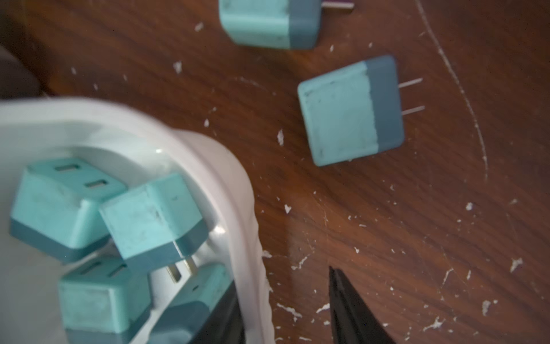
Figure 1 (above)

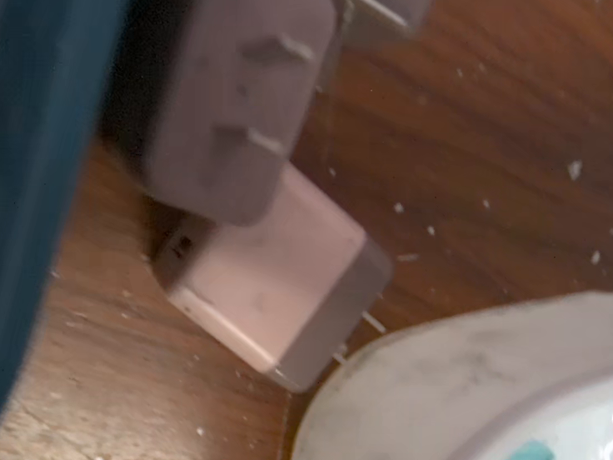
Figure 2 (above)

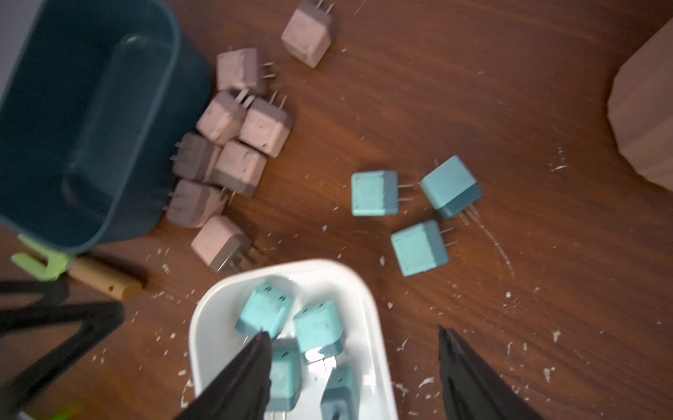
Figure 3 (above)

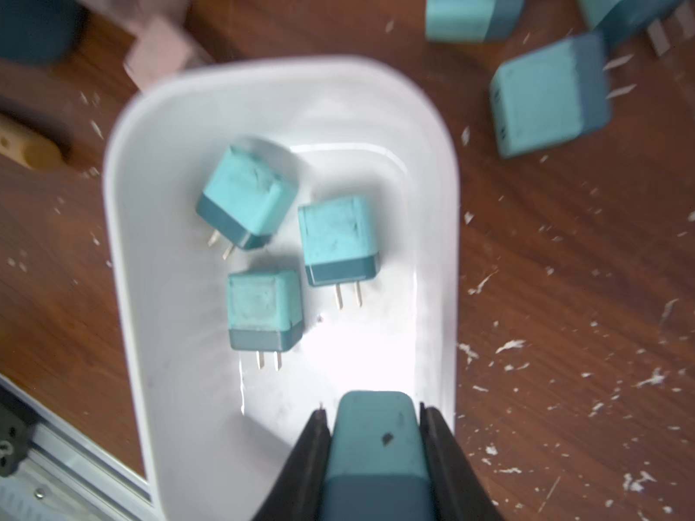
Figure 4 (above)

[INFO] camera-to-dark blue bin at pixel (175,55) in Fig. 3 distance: 218 mm
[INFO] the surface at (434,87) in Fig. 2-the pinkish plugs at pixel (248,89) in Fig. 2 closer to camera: the pinkish plugs at pixel (248,89) in Fig. 2
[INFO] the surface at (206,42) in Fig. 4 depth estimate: 191 mm
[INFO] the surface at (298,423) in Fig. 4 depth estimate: 220 mm
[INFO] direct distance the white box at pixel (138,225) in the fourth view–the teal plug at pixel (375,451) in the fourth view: 153 mm
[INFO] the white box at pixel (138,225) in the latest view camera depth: 153 mm
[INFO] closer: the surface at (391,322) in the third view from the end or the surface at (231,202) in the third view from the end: the surface at (231,202) in the third view from the end
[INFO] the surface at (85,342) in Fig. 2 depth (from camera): 138 mm
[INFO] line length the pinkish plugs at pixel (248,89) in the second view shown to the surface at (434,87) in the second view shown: 87 mm
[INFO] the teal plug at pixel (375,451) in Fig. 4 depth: 65 mm
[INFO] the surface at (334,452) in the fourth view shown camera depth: 67 mm
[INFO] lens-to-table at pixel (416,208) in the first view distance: 127 mm
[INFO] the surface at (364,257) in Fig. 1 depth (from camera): 136 mm
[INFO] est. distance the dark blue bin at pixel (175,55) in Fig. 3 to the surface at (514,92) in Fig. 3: 332 mm
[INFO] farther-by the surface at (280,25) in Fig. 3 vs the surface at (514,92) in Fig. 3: 39 mm
